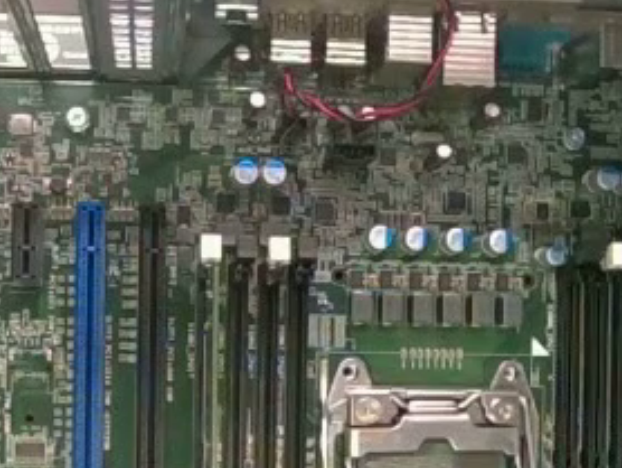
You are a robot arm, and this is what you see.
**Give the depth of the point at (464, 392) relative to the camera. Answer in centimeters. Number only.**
30.3

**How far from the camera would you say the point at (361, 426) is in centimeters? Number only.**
29.4

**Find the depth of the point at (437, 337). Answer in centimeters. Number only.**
30.9

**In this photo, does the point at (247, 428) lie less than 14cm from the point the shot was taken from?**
No.

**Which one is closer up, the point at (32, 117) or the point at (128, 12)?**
point at (128, 12)

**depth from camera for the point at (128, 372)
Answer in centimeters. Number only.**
28.7

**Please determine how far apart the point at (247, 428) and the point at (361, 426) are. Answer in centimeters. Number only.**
3.8

